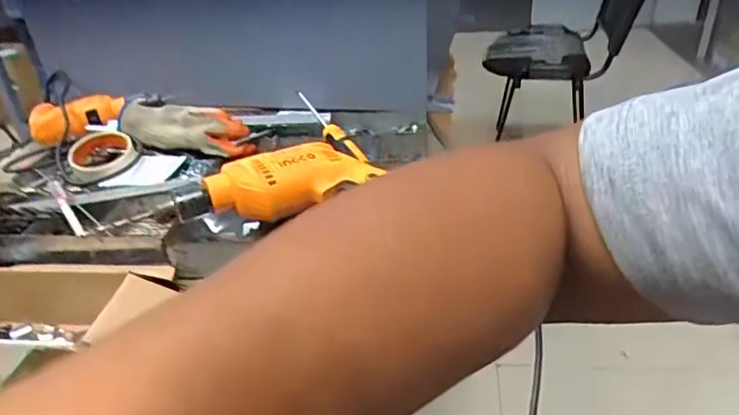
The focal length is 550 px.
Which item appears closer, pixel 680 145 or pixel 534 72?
pixel 680 145

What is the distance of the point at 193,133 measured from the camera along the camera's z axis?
2.695 ft

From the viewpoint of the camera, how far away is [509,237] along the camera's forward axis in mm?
228

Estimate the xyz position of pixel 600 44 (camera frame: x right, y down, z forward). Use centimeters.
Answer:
(73.9, -52.2, 175.2)

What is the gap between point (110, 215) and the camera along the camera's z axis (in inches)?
29.91

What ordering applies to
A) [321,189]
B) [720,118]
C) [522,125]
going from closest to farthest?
1. [720,118]
2. [321,189]
3. [522,125]

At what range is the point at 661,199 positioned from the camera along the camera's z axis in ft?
0.69

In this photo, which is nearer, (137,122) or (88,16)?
(137,122)

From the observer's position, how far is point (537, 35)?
2063mm

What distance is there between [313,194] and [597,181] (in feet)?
1.41

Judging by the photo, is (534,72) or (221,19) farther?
(534,72)

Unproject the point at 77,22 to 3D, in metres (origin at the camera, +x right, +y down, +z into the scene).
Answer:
(-0.625, -0.395, 1.172)

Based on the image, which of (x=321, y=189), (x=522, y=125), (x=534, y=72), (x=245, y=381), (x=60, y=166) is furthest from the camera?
(x=522, y=125)

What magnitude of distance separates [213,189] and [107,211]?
0.782 feet

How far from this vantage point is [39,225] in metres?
0.72

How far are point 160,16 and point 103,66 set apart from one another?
284 mm

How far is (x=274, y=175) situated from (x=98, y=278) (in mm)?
208

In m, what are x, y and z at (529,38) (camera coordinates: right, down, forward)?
(0.603, -0.637, 2.063)

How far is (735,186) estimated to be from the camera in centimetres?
20.0

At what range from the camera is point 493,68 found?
6.165 ft

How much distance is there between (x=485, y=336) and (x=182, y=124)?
724 millimetres

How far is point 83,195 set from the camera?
0.74 m

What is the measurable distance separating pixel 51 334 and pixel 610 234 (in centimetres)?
57.5
